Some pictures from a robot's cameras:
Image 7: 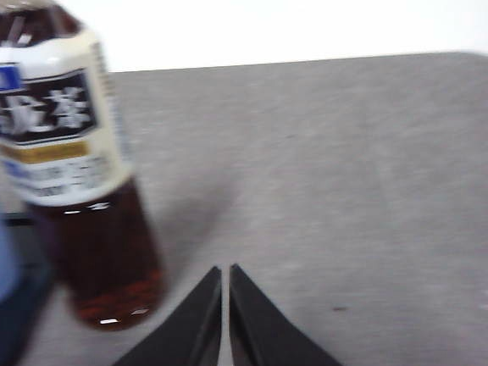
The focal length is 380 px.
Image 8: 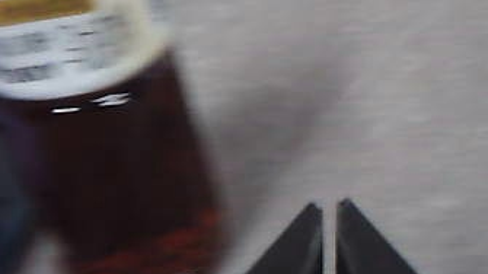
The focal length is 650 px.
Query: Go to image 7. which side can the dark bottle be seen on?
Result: left
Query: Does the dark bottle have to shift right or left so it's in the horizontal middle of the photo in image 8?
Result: right
